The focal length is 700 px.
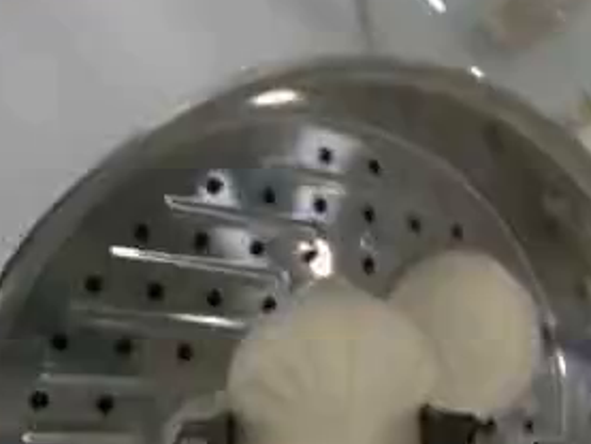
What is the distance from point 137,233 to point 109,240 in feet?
0.04

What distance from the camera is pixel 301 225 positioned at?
304mm

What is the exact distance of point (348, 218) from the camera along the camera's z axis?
1.030 ft

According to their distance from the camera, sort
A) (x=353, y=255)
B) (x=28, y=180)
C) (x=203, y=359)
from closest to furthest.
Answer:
(x=203, y=359), (x=353, y=255), (x=28, y=180)

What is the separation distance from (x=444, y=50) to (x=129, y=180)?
1.061ft

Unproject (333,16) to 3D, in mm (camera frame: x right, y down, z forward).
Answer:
(27, -142, 492)

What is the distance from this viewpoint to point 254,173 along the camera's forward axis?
0.973 ft

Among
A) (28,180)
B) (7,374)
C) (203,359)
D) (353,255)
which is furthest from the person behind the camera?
(28,180)

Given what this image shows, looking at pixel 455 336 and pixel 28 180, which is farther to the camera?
pixel 28 180

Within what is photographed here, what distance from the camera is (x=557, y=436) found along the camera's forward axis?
1.135 ft

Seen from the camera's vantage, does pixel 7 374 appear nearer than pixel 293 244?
Yes

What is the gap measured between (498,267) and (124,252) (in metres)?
0.16

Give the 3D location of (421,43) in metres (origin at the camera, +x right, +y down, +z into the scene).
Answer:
(0.092, -0.129, 0.514)

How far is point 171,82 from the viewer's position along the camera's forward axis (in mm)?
445

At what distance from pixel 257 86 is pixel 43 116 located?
0.23 metres

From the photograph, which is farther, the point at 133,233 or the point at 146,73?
the point at 146,73

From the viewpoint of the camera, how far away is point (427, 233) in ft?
1.08

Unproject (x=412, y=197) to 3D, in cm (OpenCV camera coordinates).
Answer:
(5.5, -1.1, 32.8)

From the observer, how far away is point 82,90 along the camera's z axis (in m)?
0.42

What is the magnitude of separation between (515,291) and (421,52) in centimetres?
26.5

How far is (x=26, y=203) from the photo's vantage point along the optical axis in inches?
15.87

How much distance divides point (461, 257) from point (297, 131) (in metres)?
0.09

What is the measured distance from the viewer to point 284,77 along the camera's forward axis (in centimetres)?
23.2
